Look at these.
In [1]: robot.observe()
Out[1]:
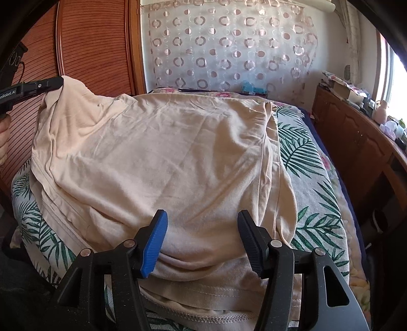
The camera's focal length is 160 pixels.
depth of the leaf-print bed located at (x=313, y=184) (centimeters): 15.9
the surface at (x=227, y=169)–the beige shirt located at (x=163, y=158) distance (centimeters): 8.5
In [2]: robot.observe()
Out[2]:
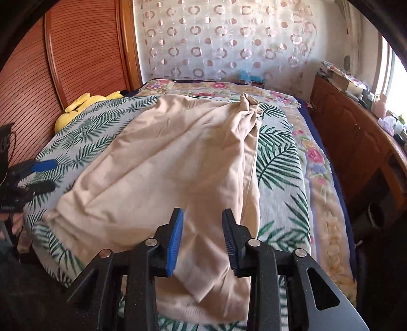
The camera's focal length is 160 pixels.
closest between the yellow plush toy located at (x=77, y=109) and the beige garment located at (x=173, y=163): beige garment
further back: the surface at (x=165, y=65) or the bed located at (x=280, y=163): surface at (x=165, y=65)
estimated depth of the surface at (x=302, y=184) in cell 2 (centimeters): 19.1
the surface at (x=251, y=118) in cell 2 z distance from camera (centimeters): 26.8
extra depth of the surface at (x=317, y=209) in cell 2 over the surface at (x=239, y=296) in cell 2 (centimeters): 33.0
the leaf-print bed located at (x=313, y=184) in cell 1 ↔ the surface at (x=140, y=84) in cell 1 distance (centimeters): 240.0
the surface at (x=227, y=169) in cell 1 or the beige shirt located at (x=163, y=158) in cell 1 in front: surface at (x=227, y=169) in cell 1
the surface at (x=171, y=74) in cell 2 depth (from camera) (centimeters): 184.5
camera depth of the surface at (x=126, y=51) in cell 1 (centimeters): 91.8
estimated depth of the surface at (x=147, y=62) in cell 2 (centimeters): 175.5
